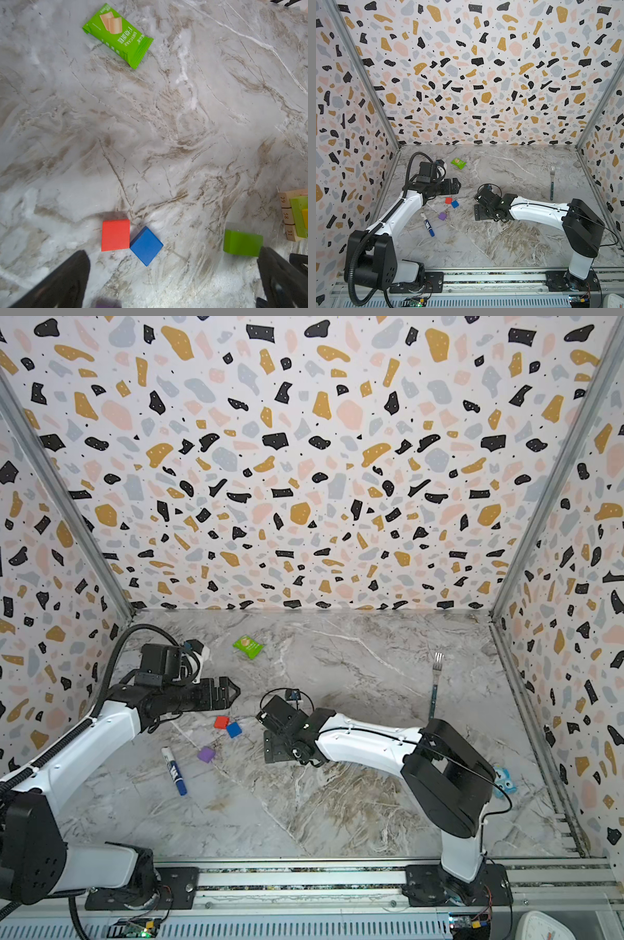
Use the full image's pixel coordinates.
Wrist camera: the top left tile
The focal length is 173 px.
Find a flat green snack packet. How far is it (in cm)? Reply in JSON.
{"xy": [118, 35], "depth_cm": 24.2}
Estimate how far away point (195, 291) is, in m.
0.233
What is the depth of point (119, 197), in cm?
22.0
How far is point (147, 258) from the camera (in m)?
0.206
